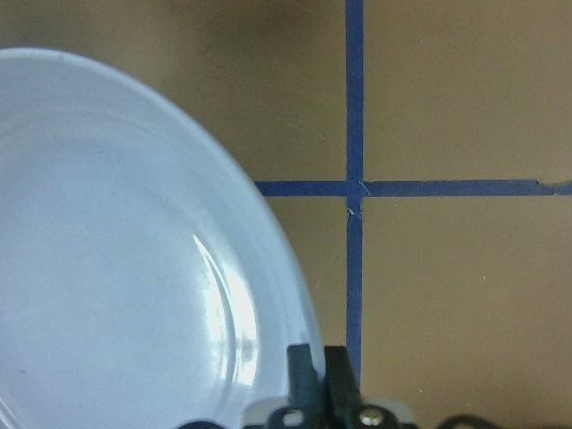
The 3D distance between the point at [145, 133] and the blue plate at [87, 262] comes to 5.7cm.
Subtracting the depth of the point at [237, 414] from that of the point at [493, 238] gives 11.5cm.
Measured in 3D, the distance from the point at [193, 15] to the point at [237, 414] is 21.5cm.
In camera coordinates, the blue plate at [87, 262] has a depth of 19.2cm.
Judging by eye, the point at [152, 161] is 17.9cm from the camera.
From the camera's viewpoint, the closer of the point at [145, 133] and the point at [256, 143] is the point at [145, 133].
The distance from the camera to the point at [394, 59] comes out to 27.9cm.
